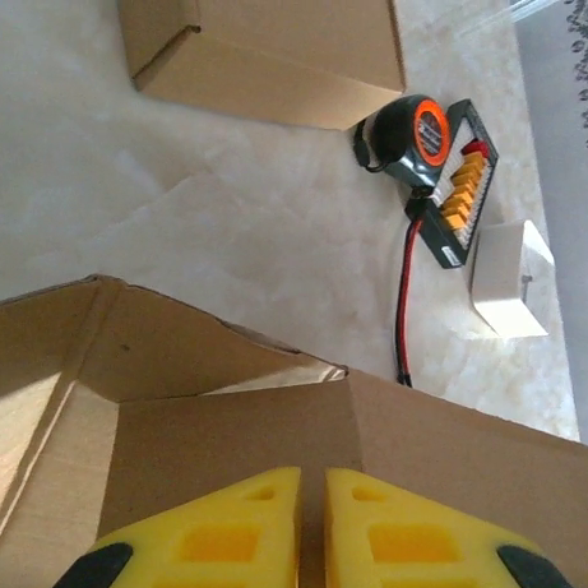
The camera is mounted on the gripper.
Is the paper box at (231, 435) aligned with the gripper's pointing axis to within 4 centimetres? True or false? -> True.
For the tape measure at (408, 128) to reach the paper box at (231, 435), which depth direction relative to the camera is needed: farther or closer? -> Closer.
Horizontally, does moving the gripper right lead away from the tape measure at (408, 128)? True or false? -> False.
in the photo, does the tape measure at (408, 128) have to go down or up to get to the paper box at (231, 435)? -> Down.
